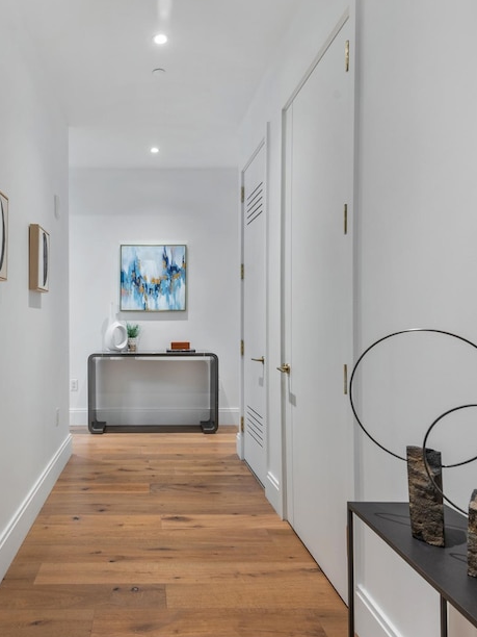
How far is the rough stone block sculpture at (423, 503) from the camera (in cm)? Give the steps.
Endpoints: (422, 449), (426, 544)
Real size ≈ 19.2 cm
Size in the image = √((426 - 422)² + (544 - 449)²) = 95 px
Focal length ≈ 530 px
Depth = focal length · real size / size in the image = 530 · 19.2 / 95 = 107.1 cm
